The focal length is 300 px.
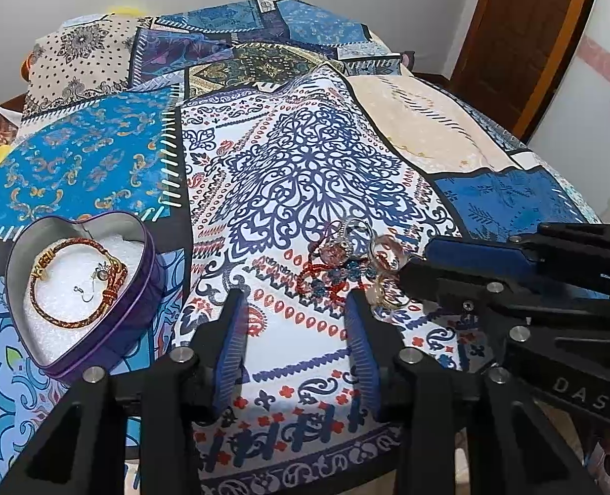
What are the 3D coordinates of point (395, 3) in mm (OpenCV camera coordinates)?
(538, -1387, 1274)

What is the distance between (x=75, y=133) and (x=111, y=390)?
0.283 meters

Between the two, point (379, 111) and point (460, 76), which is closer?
point (379, 111)

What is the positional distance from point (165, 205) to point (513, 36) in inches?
80.14

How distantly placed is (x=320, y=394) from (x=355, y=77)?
0.358 m

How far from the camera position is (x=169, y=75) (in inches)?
13.84

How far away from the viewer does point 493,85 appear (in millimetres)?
1447

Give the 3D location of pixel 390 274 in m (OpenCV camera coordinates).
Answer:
(0.041, 0.013, 0.143)

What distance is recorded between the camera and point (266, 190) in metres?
0.159

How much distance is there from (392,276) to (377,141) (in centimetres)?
12.4

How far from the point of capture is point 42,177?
184 mm

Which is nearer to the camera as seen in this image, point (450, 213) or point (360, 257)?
point (360, 257)

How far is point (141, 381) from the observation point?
2.80 inches

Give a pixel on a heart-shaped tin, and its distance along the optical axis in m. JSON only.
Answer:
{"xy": [98, 348], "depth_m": 0.115}

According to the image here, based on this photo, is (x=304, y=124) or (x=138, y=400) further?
(x=304, y=124)

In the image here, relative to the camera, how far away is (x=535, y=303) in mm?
77

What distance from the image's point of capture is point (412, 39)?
153.2 cm

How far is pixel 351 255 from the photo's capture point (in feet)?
0.479
